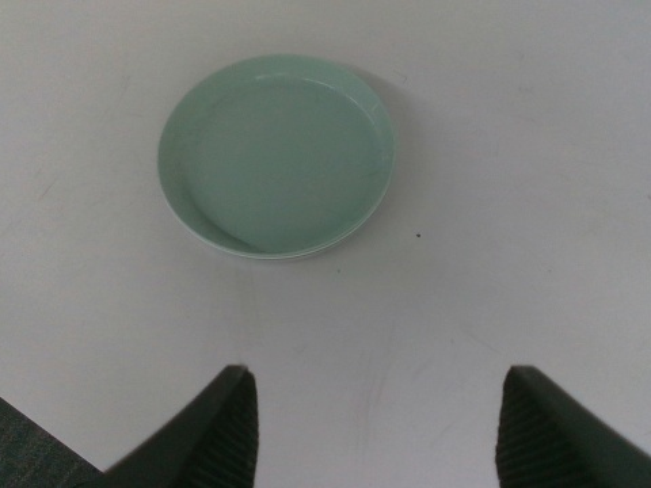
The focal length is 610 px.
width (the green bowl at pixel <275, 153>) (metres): 0.185
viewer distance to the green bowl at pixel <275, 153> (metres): 0.501
